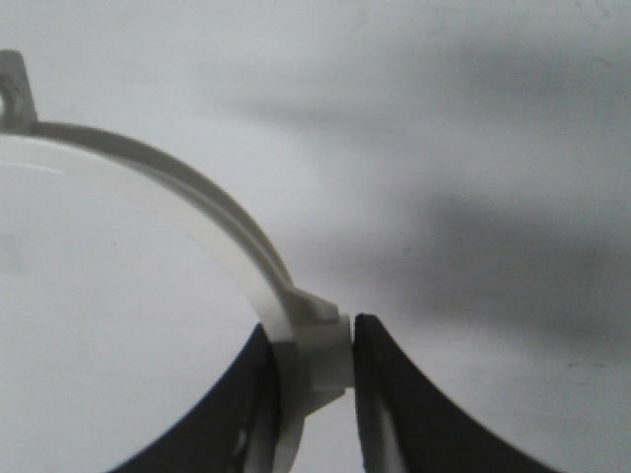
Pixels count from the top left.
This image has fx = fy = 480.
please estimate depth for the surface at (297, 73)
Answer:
about 206 millimeters
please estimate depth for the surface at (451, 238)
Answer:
about 218 millimeters
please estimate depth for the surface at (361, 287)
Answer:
about 228 millimeters
